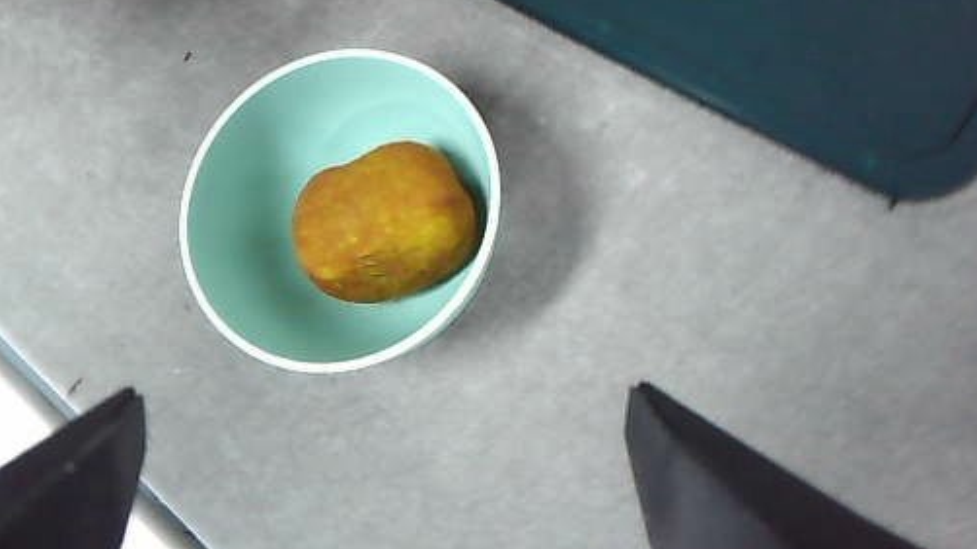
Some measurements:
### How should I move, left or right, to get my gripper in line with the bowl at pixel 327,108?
left

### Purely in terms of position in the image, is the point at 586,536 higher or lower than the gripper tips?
Lower

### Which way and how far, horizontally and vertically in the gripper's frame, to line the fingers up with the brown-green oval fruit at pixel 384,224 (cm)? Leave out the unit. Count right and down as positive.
(-0.1, 4.3)

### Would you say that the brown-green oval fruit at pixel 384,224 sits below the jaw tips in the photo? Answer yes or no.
No

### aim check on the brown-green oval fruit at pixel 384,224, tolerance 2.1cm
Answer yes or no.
No

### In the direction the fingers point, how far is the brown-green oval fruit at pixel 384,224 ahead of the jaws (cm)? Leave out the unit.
17.2

